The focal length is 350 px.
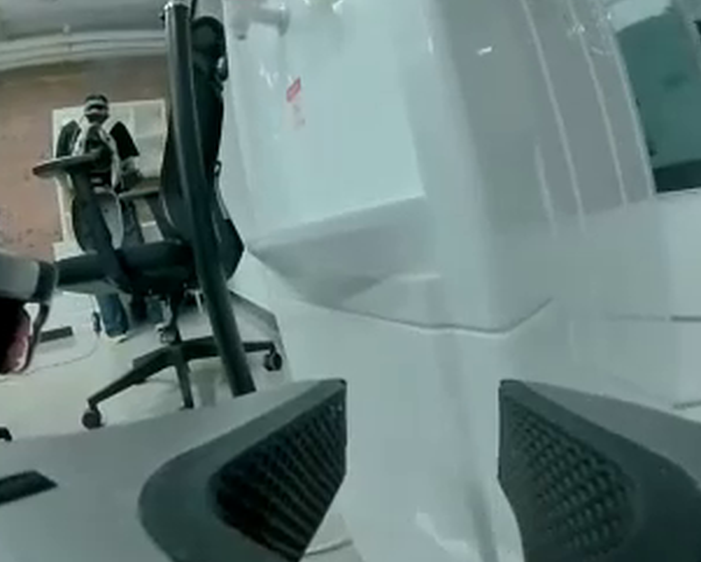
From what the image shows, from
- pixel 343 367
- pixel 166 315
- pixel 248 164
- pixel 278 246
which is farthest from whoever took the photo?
pixel 166 315

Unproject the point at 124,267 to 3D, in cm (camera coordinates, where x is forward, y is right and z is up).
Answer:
(96.5, -65.1, 2.0)

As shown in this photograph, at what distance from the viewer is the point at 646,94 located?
0.444 meters

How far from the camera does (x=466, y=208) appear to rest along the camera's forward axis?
0.124m

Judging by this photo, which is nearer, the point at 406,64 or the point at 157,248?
the point at 406,64

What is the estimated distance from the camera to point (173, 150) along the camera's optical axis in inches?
38.65

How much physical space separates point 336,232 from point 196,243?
0.586m

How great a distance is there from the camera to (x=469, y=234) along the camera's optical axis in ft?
0.414

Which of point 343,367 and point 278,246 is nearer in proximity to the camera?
point 278,246

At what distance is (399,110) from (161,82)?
386.9 centimetres

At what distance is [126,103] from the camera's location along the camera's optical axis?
2.824m

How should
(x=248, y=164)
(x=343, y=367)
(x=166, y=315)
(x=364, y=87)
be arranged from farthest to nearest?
1. (x=166, y=315)
2. (x=248, y=164)
3. (x=343, y=367)
4. (x=364, y=87)

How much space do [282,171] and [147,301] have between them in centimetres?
114.7

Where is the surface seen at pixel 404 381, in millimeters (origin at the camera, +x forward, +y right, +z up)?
(196, 29, -56)

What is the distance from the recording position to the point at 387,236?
0.156 m

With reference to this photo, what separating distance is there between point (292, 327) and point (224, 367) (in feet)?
1.399

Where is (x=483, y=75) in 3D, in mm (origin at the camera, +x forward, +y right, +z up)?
(119, 52, 82)

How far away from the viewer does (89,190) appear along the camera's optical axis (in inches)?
35.23

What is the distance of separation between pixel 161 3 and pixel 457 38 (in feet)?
13.010

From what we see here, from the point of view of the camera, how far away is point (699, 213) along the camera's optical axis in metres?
0.357

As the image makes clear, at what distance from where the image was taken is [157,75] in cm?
297.7

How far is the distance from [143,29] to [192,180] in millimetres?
3594

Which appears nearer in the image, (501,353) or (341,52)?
(501,353)
